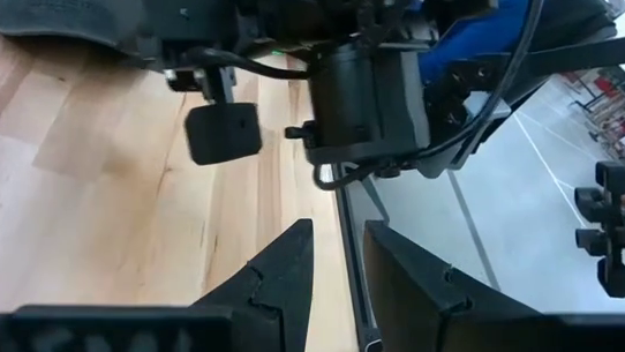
[request] i need the depth for point <283, 186>
Give it in inches. Roughly is fine.
[reply] Along the camera's viewing axis, point <283, 186> is 15 inches out.
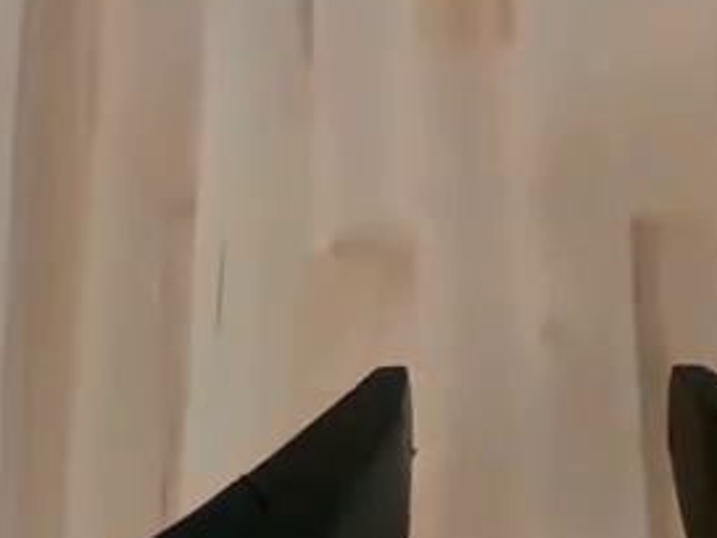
[request] i need the depth for point <570, 209>
Give it in inches. Roughly is fine.
[reply] Along the camera's viewing axis, point <570, 209> is 14 inches out.
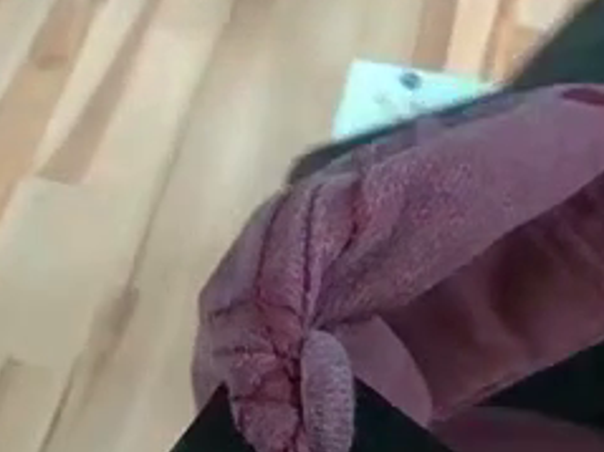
[request] i need the depth for point <92, 56>
Give it in inches. Roughly is fine.
[reply] Along the camera's viewing axis, point <92, 56> is 24 inches out.
